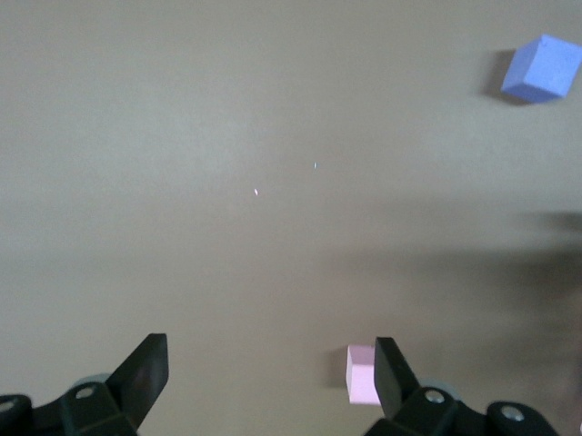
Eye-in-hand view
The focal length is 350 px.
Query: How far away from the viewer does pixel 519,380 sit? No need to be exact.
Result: 58 cm
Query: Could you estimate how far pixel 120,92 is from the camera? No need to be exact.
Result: 54 cm
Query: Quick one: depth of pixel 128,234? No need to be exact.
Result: 57 cm
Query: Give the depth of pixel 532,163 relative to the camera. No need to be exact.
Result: 53 cm
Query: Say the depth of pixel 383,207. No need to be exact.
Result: 55 cm
